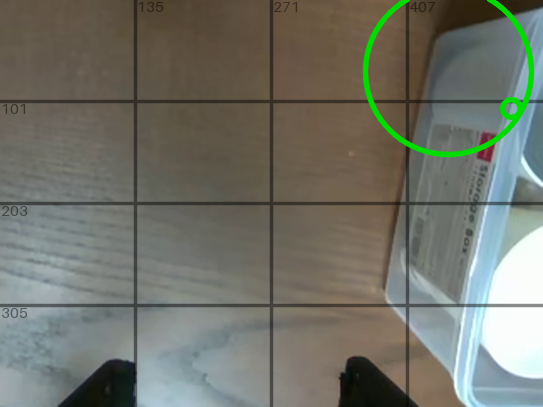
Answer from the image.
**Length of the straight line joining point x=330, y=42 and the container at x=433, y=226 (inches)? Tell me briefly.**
Point x=330, y=42 and the container at x=433, y=226 are 4.3 inches apart.

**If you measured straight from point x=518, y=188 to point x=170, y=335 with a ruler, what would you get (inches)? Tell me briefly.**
Straight-line distance, point x=518, y=188 to point x=170, y=335: 7.9 inches.

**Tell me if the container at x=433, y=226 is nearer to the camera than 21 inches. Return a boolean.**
True

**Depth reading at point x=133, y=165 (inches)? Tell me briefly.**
The image puts point x=133, y=165 at a depth of 11.0 inches.

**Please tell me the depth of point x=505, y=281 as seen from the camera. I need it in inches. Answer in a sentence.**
The estimated depth of point x=505, y=281 from the camera is 9.9 inches.

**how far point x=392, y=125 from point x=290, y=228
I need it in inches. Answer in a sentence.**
A straight line from point x=392, y=125 to point x=290, y=228 would be 3.2 inches long.

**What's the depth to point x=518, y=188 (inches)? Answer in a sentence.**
The distance between the camera and point x=518, y=188 comes out to 11.2 inches.

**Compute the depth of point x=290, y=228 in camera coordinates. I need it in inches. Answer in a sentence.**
Seen from the camera, point x=290, y=228 lies at a depth of 12.3 inches.

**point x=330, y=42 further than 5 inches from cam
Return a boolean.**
True

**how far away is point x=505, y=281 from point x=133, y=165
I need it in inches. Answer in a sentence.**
Measured in 3D, the distance from point x=133, y=165 to point x=505, y=281 is 7.3 inches.

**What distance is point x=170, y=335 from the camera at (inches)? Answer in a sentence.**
From the look of it, point x=170, y=335 is 12.1 inches from the camera.

